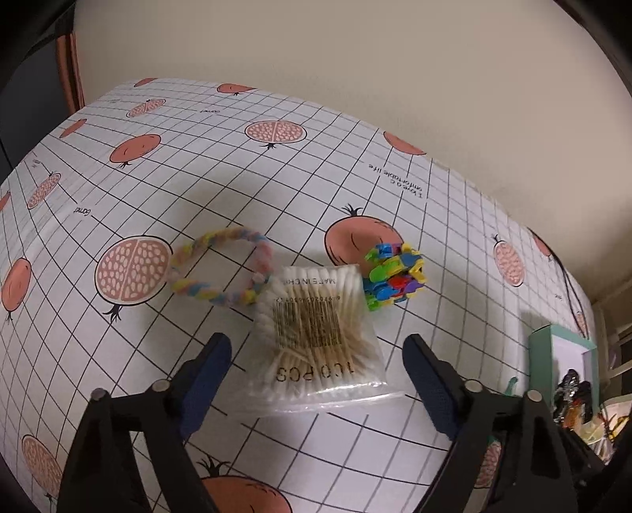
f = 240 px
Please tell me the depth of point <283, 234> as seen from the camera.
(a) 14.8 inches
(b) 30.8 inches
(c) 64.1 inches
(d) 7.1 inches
d
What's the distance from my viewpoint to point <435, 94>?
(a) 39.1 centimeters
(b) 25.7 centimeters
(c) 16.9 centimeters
b
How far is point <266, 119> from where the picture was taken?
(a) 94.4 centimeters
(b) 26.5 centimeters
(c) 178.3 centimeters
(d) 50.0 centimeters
b
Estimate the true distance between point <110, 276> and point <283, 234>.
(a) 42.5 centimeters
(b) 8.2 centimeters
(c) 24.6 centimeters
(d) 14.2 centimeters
d
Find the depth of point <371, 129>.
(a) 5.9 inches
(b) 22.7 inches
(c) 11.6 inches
c
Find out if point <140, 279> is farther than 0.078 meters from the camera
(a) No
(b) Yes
b
